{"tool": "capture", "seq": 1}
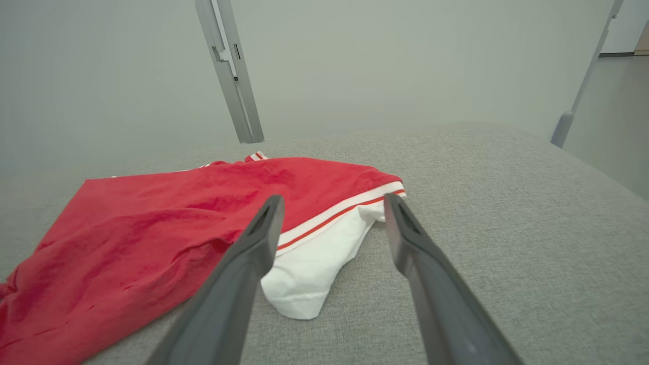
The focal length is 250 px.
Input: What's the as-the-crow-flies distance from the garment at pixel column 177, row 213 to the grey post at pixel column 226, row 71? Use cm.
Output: 54.1
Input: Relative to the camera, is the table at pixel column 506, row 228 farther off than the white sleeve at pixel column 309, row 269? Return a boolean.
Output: True
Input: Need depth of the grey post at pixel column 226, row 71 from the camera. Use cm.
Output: 64.9
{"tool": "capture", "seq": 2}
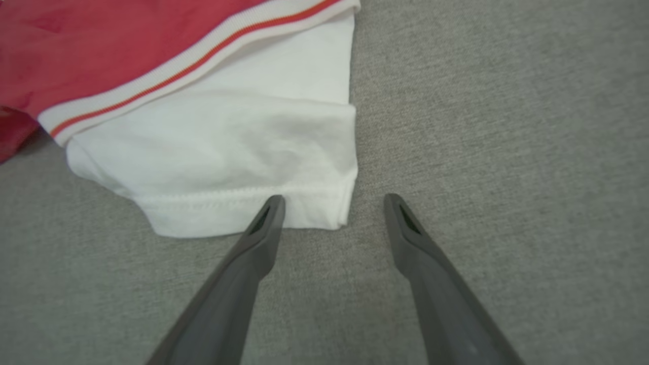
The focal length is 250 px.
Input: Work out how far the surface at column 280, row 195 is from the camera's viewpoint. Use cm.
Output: 10.3
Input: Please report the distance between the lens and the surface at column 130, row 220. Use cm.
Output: 11.8
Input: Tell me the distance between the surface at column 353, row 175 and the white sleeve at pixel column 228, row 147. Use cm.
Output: 5.0
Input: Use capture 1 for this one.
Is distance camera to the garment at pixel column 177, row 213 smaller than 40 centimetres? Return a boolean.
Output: True
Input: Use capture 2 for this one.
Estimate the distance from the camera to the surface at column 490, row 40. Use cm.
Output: 10.9
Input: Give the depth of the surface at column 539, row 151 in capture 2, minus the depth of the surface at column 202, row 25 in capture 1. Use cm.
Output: -49.5
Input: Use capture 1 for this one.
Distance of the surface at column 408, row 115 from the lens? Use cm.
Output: 73.8
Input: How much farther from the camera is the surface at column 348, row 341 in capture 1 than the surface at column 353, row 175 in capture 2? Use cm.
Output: 6.6
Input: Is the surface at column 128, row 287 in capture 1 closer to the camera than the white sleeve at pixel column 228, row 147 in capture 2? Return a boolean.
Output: False
